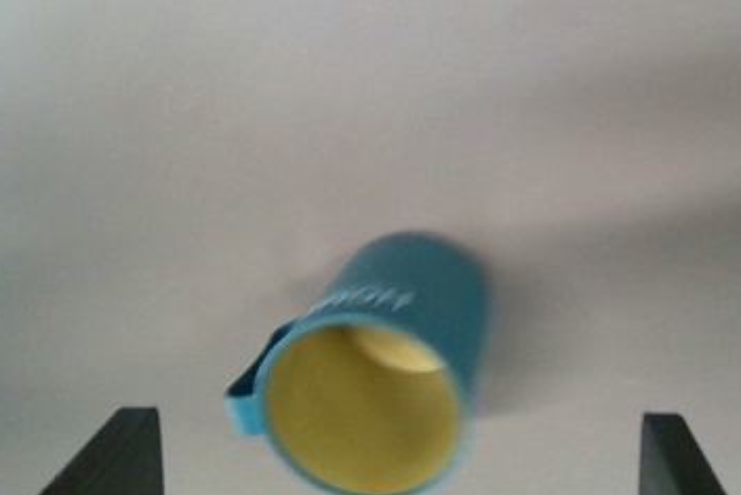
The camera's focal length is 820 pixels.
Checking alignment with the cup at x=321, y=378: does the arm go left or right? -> Easy: left.
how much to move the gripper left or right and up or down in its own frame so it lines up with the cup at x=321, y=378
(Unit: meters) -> Move 0.047 meters to the left and 0.061 meters down.
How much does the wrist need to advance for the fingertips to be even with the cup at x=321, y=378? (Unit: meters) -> The cup at x=321, y=378 is 0.168 meters ahead.
